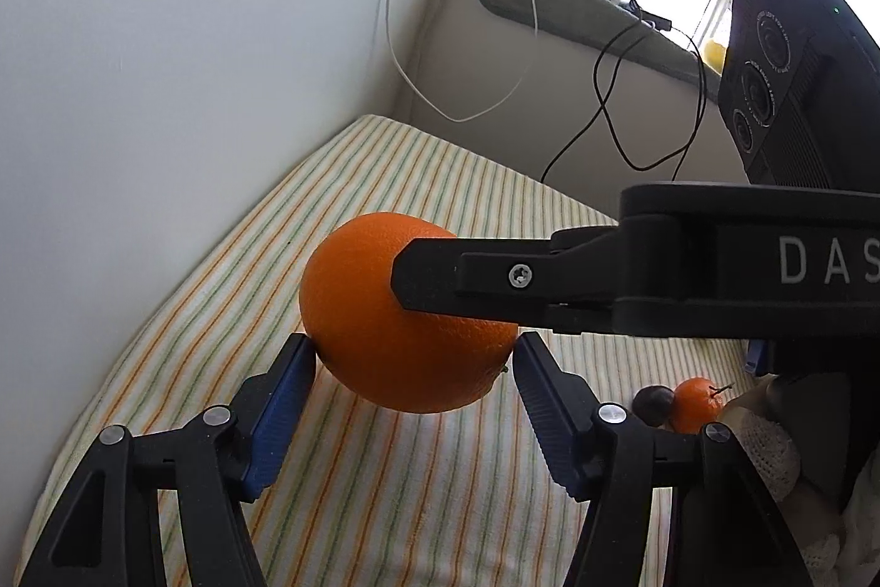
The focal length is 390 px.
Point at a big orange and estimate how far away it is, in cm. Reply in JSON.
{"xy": [403, 360], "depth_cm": 10.3}
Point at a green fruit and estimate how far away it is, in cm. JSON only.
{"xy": [653, 403], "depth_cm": 17.4}
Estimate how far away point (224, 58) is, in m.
0.130
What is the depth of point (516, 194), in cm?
30.9
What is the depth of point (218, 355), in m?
0.142
